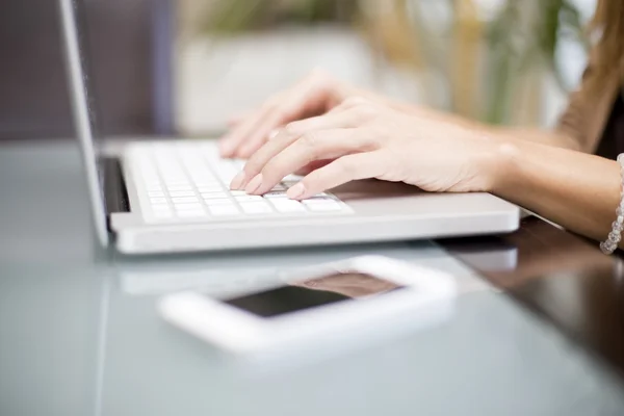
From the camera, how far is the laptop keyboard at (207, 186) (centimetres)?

About 61.7 centimetres

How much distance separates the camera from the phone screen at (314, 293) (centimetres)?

About 48.4 centimetres

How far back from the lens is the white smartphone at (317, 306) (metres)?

About 0.469 metres

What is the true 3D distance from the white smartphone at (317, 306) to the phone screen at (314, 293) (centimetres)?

About 1.5 centimetres

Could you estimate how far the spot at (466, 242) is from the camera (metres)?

About 0.567 metres

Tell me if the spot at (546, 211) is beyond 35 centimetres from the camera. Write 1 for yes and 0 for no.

1

